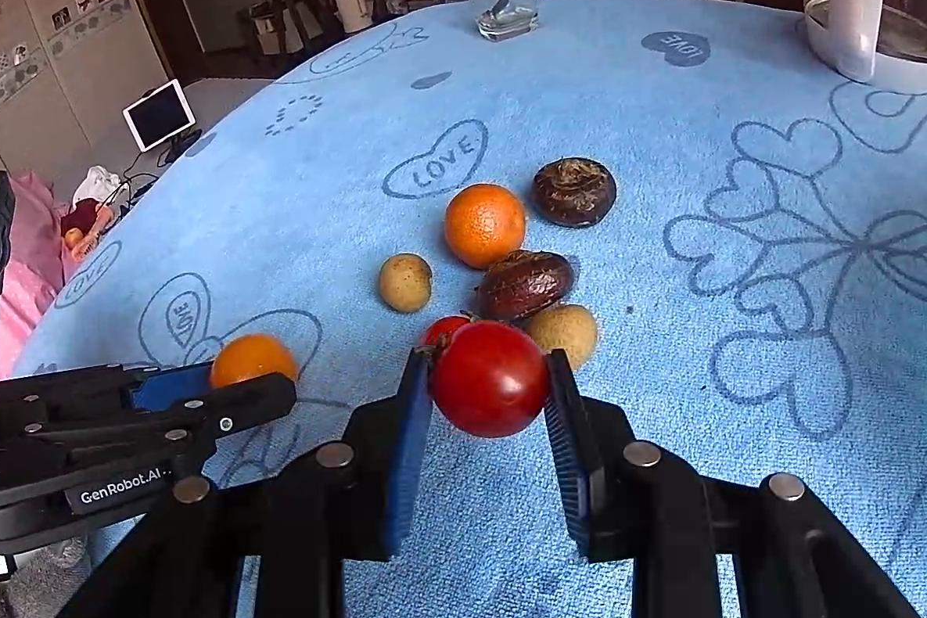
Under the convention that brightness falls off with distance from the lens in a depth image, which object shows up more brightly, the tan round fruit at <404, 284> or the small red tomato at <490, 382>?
the small red tomato
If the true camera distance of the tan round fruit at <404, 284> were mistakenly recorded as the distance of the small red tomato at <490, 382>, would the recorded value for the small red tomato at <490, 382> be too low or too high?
too high
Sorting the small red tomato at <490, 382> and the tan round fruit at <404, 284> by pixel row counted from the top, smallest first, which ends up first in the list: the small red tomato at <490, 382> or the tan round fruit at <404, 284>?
the tan round fruit
